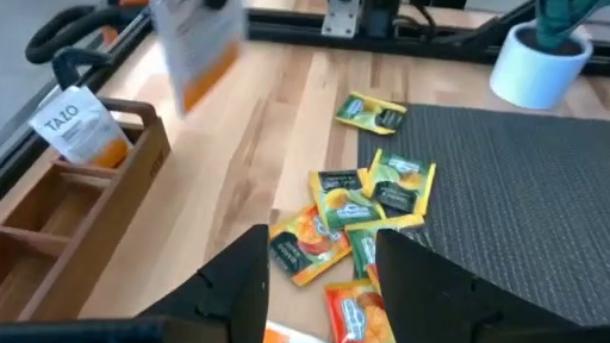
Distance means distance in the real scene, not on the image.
Q1. What's the straight distance from the spot at (x=209, y=235) over to the spot at (x=480, y=219)? No need to be exact.
A1. 263 mm

Q2. Let me know the depth of the spot at (x=497, y=142). No need to be exact.
A2. 460 mm

Q3. Of the spot at (x=144, y=187) and the spot at (x=163, y=70), which lies nearer to the camera?
A3. the spot at (x=144, y=187)

